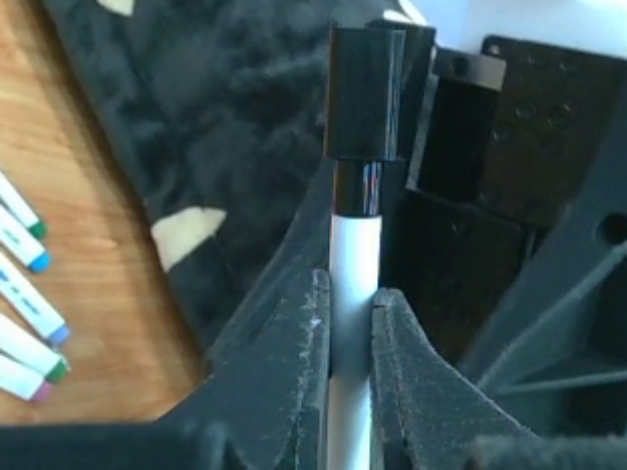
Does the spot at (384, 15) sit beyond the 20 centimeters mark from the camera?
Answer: Yes.
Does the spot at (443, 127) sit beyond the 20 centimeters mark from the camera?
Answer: Yes.
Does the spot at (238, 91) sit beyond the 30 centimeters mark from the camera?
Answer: Yes.
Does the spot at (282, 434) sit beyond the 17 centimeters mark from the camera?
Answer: No.
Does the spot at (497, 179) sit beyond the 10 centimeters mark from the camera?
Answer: Yes.
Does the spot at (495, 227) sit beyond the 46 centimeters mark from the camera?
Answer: No.
